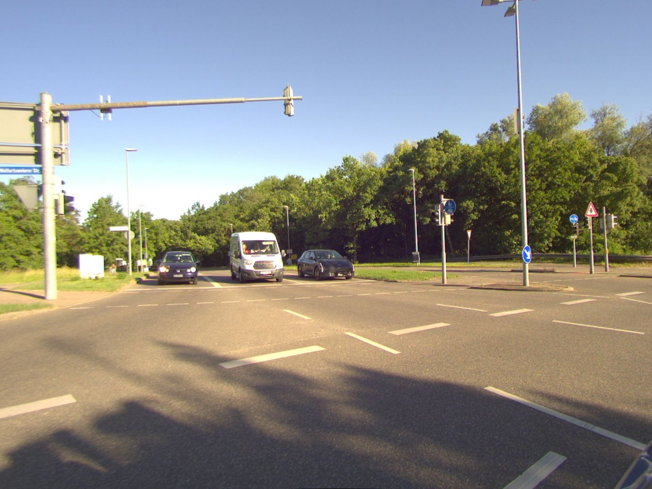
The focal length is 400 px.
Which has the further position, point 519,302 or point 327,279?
point 327,279

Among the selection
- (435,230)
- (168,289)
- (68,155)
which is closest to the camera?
(68,155)

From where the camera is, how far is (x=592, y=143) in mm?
41155

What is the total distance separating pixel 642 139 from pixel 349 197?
32.4 metres

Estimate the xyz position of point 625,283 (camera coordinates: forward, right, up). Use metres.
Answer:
(14.06, 10.67, -1.34)

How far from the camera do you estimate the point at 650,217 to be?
42238mm

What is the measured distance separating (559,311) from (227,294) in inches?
369

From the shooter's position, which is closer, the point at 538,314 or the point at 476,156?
the point at 538,314

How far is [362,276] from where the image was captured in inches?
816

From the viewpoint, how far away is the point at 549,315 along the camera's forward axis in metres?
8.35

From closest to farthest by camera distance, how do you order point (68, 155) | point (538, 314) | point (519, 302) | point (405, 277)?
1. point (538, 314)
2. point (519, 302)
3. point (68, 155)
4. point (405, 277)

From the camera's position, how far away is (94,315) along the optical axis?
8538mm

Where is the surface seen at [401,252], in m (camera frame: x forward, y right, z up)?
(49.06, 9.34, -0.92)

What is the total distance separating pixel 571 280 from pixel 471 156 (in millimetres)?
24830

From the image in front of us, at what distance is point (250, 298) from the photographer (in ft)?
38.5

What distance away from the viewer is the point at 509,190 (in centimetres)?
3649

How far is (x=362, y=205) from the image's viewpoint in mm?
40826

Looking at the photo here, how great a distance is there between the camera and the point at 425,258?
42.8m

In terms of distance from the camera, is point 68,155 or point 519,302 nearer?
point 519,302

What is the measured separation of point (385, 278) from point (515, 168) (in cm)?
2257

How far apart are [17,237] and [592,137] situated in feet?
230

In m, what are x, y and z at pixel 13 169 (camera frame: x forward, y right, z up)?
(11.48, -8.63, 2.00)

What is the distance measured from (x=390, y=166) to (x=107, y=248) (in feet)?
160
